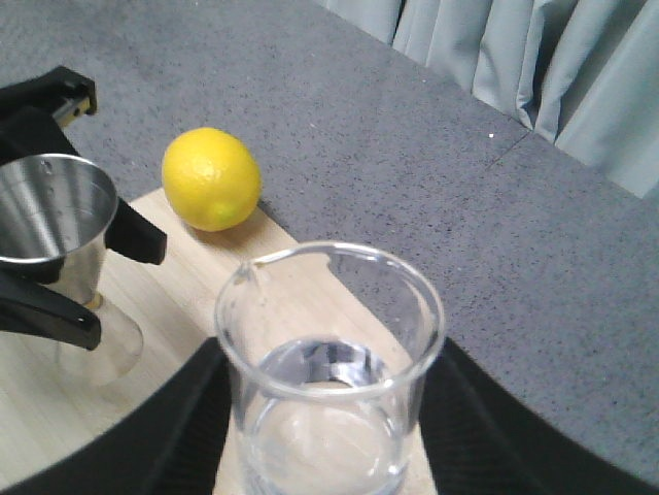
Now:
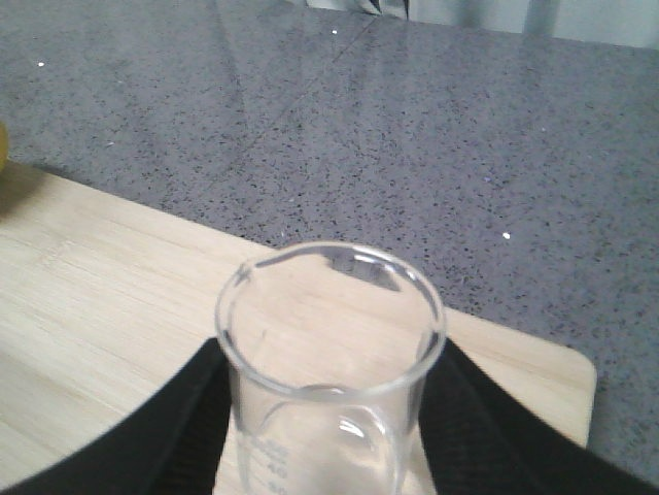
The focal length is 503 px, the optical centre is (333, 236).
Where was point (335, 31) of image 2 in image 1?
[491, 135]
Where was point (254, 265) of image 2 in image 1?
moved
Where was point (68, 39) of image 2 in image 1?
[271, 56]
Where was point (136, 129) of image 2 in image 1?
[323, 183]
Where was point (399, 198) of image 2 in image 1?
[514, 333]
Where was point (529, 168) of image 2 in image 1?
[617, 345]
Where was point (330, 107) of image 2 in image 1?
[475, 219]
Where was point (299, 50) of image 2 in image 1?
[458, 145]
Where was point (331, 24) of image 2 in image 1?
[489, 125]
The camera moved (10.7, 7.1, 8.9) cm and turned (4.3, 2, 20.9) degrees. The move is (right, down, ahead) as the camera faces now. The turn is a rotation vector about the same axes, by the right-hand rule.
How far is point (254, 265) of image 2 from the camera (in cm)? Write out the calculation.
Same point in image 1: it moved, so can't triangulate
Depth by eye: about 12.1 cm
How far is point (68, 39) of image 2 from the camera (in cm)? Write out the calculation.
Same point in image 1: (271, 56)
Lens distortion: small
Corrected for the turn = (271, 56) rotated by (-4.3, -2, -20.9) degrees = (202, 132)
Parallax in x = 202 - 68 = 134 px
Pixels from centre = 202 - 333 = -131 px
Depth = (focal length * move right - pixels from centre * move ahead) / parallax = (503 * 10.7 - (-131) * 8.9) / 134 = (5382.1 - (-1165.9)) / 134 = 6548 / 134 = 48.9 cm
